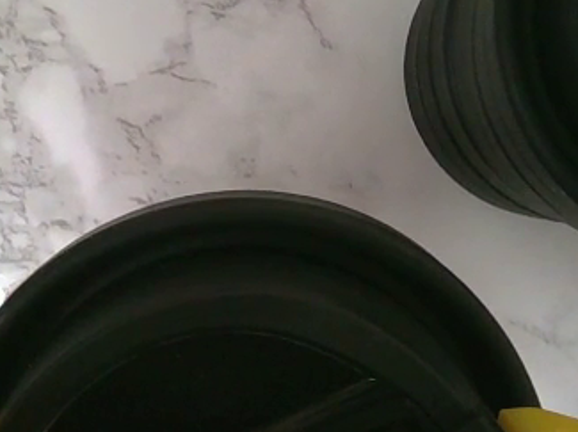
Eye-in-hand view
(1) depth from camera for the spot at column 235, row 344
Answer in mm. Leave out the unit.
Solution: 83
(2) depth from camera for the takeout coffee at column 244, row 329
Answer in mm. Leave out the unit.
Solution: 81
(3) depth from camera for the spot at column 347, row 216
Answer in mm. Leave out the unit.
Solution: 95
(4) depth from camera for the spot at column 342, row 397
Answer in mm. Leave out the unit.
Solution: 83
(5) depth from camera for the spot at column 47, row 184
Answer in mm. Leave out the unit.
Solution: 207
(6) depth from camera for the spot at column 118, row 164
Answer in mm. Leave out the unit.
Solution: 208
